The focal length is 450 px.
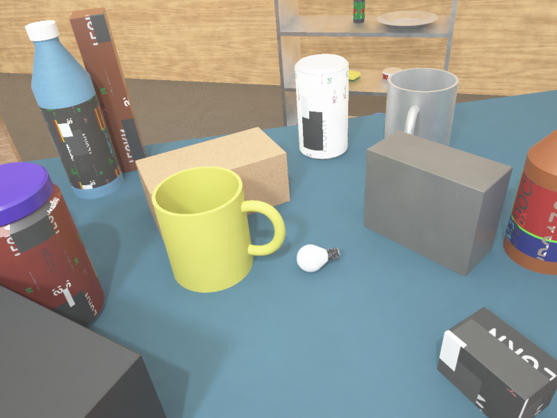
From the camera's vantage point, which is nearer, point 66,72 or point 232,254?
point 232,254

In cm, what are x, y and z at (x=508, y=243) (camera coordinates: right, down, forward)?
(21.6, 3.2, 42.7)

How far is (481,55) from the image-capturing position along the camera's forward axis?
2244 mm

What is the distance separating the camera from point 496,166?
386mm

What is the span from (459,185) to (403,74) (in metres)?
0.233

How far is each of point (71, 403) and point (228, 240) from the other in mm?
193

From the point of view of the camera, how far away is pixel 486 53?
2.234m

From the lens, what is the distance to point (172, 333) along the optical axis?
1.267 ft

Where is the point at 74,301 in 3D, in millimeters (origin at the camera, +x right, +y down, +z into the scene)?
(-168, 76, 375)

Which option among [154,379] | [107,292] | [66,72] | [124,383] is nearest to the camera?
[124,383]

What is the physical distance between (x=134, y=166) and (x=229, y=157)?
18.8 centimetres

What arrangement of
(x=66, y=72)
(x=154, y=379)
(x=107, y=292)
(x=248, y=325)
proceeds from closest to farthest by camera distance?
(x=154, y=379) < (x=248, y=325) < (x=107, y=292) < (x=66, y=72)

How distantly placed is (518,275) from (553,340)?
0.071 m

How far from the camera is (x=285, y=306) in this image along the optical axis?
400 mm

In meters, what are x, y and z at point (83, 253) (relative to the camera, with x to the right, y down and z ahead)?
(-0.164, 0.038, 0.383)

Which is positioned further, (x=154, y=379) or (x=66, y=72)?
(x=66, y=72)

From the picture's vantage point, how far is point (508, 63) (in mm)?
2227

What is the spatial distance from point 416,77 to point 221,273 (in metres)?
0.346

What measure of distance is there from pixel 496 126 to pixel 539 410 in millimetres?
446

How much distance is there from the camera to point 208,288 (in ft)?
1.375

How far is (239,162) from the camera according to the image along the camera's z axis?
1.586ft

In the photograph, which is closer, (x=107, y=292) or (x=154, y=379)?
(x=154, y=379)

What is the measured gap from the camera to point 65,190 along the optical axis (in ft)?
1.944
